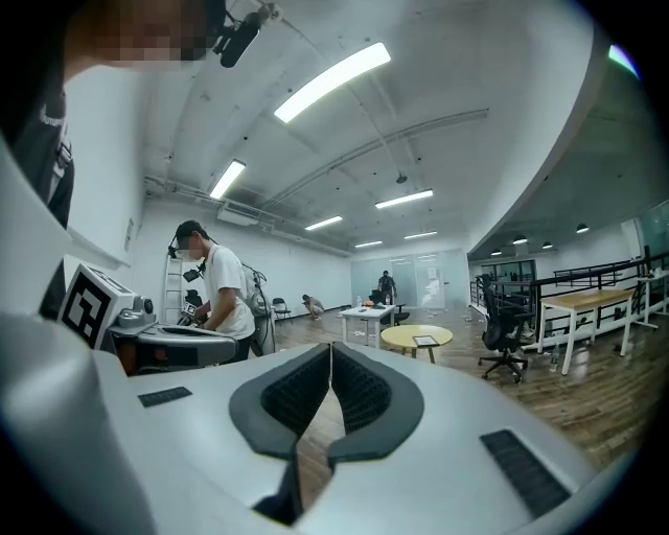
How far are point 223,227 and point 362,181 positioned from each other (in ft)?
12.78

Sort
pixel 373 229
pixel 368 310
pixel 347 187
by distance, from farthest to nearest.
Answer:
1. pixel 373 229
2. pixel 347 187
3. pixel 368 310

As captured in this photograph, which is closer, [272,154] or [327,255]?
[272,154]

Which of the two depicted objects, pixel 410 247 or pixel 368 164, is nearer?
pixel 368 164

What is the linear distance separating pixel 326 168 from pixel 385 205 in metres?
1.46

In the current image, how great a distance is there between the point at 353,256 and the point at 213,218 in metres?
6.27

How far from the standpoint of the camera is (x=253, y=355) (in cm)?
228.7

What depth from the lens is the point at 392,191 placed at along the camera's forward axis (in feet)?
13.59

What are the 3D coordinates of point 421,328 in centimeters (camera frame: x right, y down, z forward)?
(85.0, 60.7, 133.1)

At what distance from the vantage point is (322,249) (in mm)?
6984

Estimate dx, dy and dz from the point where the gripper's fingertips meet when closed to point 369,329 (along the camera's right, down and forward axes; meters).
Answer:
(0.964, 1.622, 3.756)

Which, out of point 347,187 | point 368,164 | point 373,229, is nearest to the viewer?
point 368,164

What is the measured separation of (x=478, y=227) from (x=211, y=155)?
648.5 centimetres

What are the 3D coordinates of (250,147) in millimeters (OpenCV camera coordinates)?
(-1411, -2017, 2172)

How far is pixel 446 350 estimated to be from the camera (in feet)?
6.88

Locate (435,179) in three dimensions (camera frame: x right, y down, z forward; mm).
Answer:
(2671, -2231, 3389)

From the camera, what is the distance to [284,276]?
208.00 inches

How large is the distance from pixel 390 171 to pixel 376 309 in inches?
122.84

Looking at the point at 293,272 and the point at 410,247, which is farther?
the point at 410,247

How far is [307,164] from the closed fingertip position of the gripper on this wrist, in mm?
3412

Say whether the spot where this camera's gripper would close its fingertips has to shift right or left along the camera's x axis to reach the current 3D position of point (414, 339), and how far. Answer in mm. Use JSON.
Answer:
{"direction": "right", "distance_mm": 640}

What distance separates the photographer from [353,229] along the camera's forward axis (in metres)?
7.34

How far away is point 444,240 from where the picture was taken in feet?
18.90

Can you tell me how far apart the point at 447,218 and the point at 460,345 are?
544.9 cm

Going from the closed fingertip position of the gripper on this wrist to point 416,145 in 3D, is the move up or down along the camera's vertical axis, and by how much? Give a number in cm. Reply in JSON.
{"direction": "up", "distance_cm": 235.8}

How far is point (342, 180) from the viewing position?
143.83 inches

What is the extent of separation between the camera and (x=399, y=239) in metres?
6.91
